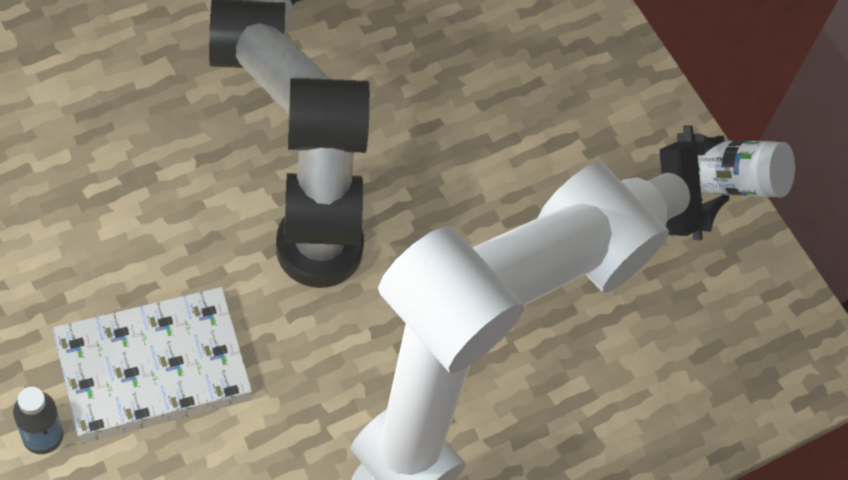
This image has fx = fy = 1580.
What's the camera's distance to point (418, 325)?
about 1.41 meters
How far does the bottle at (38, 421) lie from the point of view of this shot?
about 1.87 meters
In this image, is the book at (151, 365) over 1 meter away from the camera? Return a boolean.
true
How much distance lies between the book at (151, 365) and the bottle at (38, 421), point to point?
about 0.17 meters
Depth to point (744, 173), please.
about 1.76 meters
